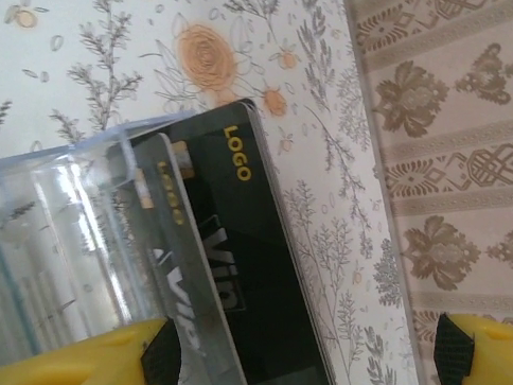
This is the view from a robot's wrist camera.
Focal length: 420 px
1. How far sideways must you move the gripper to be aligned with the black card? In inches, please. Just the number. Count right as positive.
-0.5
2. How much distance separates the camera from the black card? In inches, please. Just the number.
4.8
